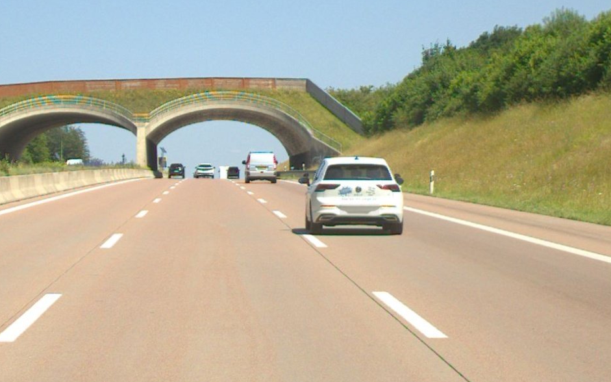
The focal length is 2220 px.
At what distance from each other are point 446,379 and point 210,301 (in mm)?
7587

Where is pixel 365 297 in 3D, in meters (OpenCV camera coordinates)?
(0.62, 1.10, 23.06)

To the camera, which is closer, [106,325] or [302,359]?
[302,359]

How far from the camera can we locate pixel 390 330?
18952mm

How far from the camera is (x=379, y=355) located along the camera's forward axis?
16687mm

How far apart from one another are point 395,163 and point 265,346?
22556mm

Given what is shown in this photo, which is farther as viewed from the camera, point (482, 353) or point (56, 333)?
point (56, 333)

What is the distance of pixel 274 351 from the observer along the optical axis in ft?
55.5

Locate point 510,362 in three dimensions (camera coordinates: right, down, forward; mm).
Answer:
(1478, 1230, 16096)

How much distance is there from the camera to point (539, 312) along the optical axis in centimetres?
2095

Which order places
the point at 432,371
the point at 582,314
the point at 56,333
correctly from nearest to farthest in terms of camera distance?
the point at 432,371
the point at 56,333
the point at 582,314

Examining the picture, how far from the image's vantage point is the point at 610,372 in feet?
50.7

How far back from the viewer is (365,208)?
129ft

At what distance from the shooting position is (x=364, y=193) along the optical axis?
130 ft

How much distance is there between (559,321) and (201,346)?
4.04 meters

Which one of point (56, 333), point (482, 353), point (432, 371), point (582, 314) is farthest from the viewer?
point (582, 314)

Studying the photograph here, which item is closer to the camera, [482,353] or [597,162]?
[482,353]

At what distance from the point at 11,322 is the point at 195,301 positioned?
3298 millimetres

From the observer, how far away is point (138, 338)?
58.8 ft

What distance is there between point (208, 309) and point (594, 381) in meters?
6.94

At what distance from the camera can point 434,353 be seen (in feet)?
55.4

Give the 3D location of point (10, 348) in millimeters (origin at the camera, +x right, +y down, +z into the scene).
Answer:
(-2273, 1204, 17047)

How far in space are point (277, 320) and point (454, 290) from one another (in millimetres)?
4965
